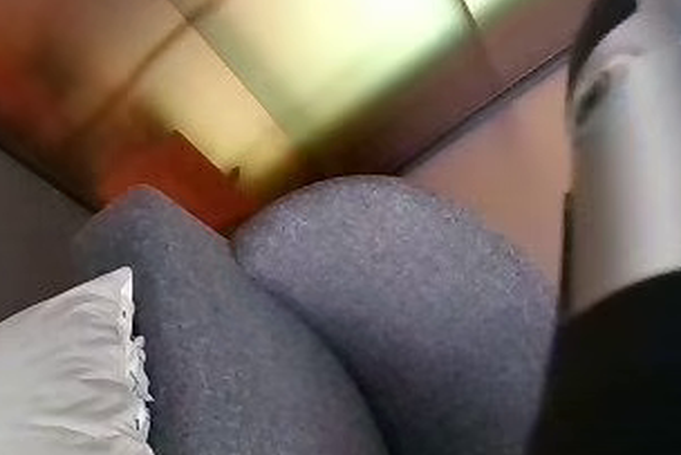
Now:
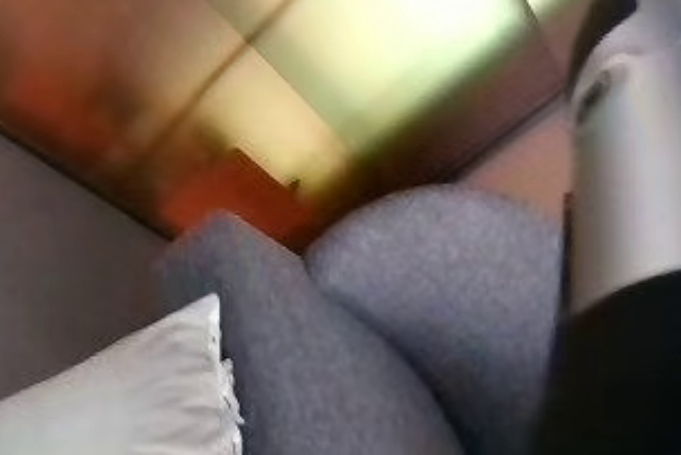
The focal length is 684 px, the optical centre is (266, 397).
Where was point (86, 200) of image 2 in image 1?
[16, 172]
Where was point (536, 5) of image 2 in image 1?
[476, 9]
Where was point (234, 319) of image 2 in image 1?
[148, 295]
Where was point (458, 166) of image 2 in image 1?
[399, 164]
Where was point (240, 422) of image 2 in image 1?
[148, 399]
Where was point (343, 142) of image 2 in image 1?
[284, 131]
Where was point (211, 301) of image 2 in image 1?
[124, 274]
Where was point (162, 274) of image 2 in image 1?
[80, 247]
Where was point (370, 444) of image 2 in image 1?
[284, 429]
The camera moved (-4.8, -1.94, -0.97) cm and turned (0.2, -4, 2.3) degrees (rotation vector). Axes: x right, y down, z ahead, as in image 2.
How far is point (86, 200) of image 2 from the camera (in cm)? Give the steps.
Same point in image 1: (16, 172)
Lens distortion: small
Corrected for the turn = (16, 172) rotated by (-0.2, 4, -2.3) degrees = (61, 189)
Shift in x = 61 - 86 = -25 px
Pixels from centre = 61 - 266 = -205 px
Depth = (focal length × move right - pixels from centre × move ahead) / shift = (684 × (-4.8) - (-205) × (-0.97)) / (-25) = (-3283.2 - 198.85) / (-25) = -3482.05 / (-25) = 139.3 cm
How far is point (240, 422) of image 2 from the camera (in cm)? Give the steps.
Same point in image 1: (148, 399)
Lens distortion: small
Corrected for the turn = (148, 399) rotated by (-0.2, 4, -2.3) degrees = (197, 405)
Shift in x = 197 - 240 = -43 px
Pixels from centre = 197 - 266 = -69 px
Depth = (focal length × move right - pixels from centre × move ahead) / shift = (684 × (-4.8) - (-69) × (-0.97)) / (-43) = (-3283.2 - 66.93) / (-43) = -3350.13 / (-43) = 77.9 cm
